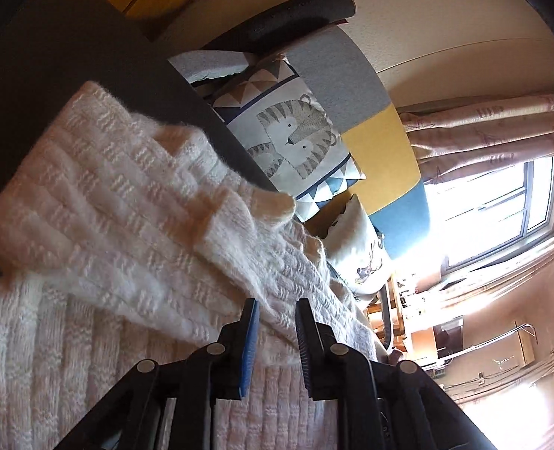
the surface at 207,377 to the surface at 285,178 straight line (cm) = 68.9
the surface at 179,304 distance from viewpoint (cm) = 12.5
depth to the surface at 245,429 (cm) = 12.2
lens-to-surface at 444,338 distance (cm) = 216.0
nearer the camera, the surface at 285,178 or the surface at 391,272 = surface at 285,178
the surface at 319,333 camera range (cm) = 8.9
line length the surface at 391,272 to the surface at 245,429 (cm) = 116.6
